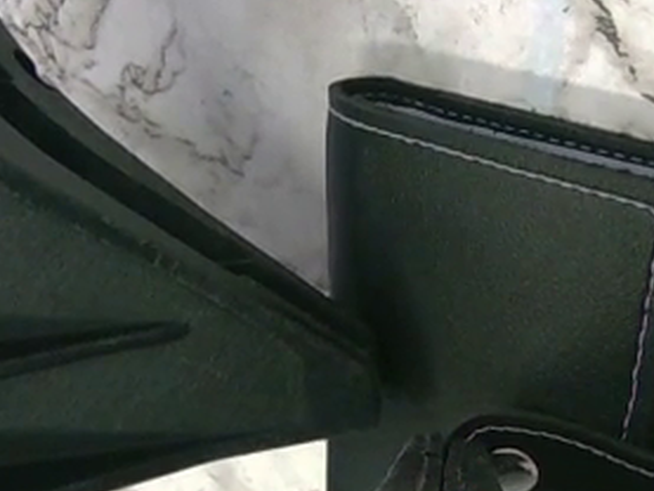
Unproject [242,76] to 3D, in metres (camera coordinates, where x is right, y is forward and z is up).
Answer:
(-0.017, 0.207, 0.035)

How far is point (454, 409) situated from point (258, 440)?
0.113 ft

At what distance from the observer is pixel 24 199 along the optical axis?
0.467 ft

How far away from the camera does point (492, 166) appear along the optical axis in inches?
5.60

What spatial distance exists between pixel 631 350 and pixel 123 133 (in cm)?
15.3

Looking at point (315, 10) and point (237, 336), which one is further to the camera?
point (315, 10)

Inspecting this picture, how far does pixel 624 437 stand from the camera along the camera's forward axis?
135 millimetres

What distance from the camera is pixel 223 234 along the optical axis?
169mm

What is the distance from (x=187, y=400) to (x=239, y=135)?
0.075 m

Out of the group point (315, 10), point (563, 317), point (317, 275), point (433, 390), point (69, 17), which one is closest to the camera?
point (563, 317)

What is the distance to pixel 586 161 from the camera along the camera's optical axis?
131 millimetres

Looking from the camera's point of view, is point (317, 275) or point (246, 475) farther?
point (246, 475)

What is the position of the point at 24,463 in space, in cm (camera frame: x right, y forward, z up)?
(-4.8, 15.7, -3.6)

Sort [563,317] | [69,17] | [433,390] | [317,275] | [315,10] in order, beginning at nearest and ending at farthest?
1. [563,317]
2. [433,390]
3. [315,10]
4. [317,275]
5. [69,17]

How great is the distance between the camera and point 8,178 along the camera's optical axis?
14.1cm

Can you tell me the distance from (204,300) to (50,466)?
0.122 feet

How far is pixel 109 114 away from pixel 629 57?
0.148 metres

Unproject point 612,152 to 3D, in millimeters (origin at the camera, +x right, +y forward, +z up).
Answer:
(42, 132, 14)

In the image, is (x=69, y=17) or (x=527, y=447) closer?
(x=527, y=447)

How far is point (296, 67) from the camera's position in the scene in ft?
0.637

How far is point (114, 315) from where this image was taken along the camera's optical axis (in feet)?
0.496

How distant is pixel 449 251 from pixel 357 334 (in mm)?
26

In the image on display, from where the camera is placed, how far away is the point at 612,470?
5.22 inches
